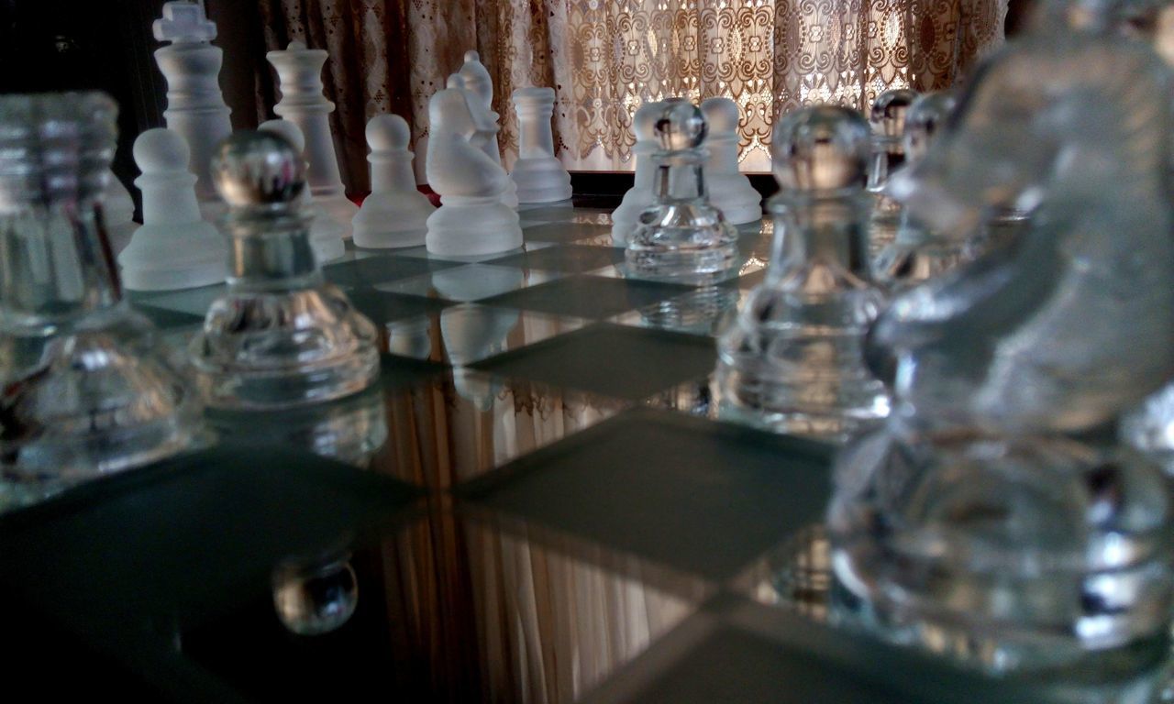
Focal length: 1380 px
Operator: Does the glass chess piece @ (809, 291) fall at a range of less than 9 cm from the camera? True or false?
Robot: False
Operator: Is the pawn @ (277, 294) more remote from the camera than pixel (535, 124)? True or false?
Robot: False
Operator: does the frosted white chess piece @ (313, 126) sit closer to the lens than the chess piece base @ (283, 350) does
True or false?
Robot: False
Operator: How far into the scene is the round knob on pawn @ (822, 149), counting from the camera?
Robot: 19 cm
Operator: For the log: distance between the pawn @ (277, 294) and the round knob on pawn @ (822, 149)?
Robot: 8 cm
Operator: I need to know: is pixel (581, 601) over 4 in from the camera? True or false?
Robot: True
